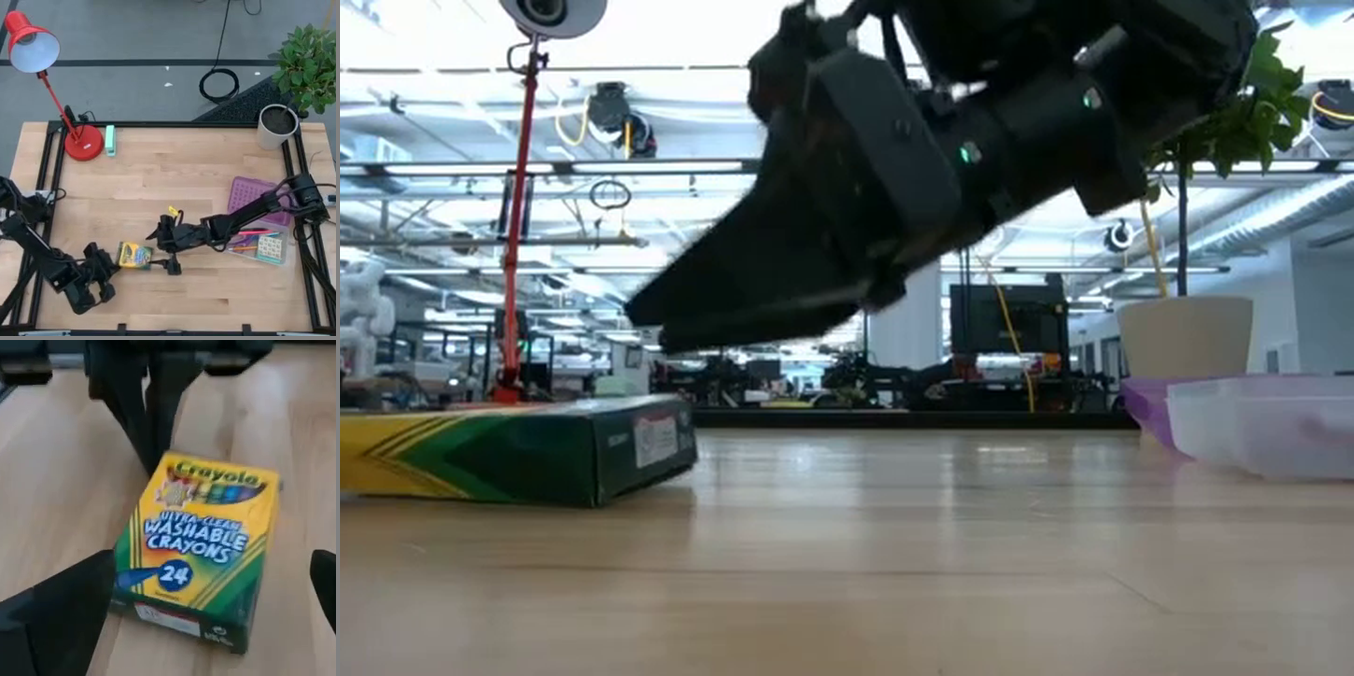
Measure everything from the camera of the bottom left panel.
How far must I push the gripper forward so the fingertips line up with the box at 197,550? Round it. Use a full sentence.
Depth-wise, along the approach, the box at 197,550 lies in front of the fingers by 0.03m.
